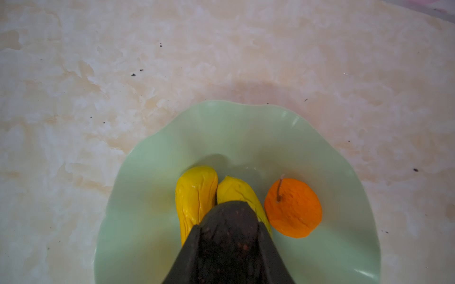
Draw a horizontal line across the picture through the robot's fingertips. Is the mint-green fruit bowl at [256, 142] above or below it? In the picture, the mint-green fruit bowl at [256, 142] is above the robot's fingertips.
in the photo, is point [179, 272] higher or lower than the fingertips In the photo, point [179, 272] appears lower than the fingertips.
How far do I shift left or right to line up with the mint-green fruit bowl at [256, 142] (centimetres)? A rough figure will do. Measured left/right from the fingertips, the mint-green fruit bowl at [256, 142] sits 3 cm to the right.
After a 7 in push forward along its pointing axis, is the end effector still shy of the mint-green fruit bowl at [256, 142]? no
